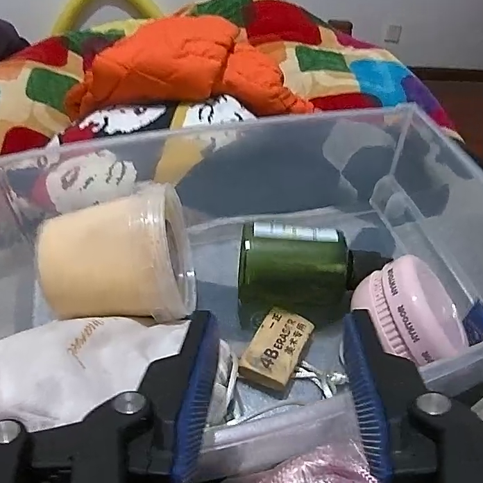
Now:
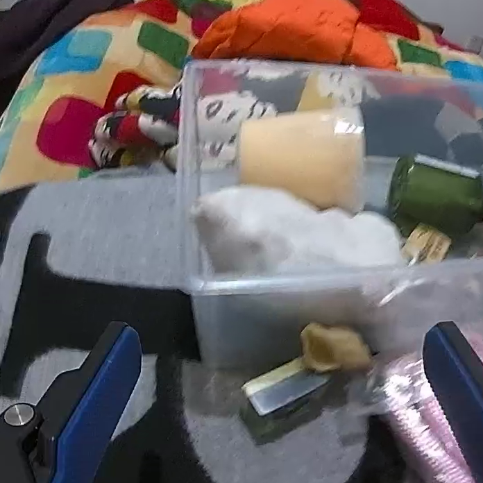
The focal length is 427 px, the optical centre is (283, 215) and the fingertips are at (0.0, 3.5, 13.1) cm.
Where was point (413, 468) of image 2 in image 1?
out of view
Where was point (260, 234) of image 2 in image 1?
[16, 408]
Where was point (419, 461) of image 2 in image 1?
out of view
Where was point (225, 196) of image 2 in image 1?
out of view
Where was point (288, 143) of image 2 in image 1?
[84, 250]
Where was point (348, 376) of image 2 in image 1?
out of view
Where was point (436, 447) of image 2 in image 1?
out of view
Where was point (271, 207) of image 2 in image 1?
[32, 368]
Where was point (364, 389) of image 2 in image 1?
out of view
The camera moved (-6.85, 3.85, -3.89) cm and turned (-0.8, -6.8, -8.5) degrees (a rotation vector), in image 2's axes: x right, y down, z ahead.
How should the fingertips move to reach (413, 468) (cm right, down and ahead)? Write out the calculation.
In image 1: out of view, so can't triangulate
Estimated depth ~ 14.6 cm
Right of the camera ~ 5.3 cm
Down from the camera ~ 10.3 cm
Offset = (right, down, depth) - fingertips = (5.3, 10.3, 14.6) - (0.0, 3.5, 13.1) = (5.3, 6.8, 1.5) cm
Between the fingers? no
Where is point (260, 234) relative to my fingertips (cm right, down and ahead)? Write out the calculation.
In image 1: (16, 408)
Lens distortion: too large to triangulate
Estimated depth ~ 15.1 cm
Right of the camera = (x - centre x) * depth / focal length = (260 - 283) * 15.1 / 427 = -0.8 cm
Down from the camera = (y - centre y) * depth / focal length = (234 - 215) * 15.1 / 427 = 0.7 cm
Offset = (right, down, depth) - fingertips = (-0.8, 0.7, 15.1) - (0.0, 3.5, 13.1) = (-0.8, -2.8, 2.0) cm
Between the fingers? no
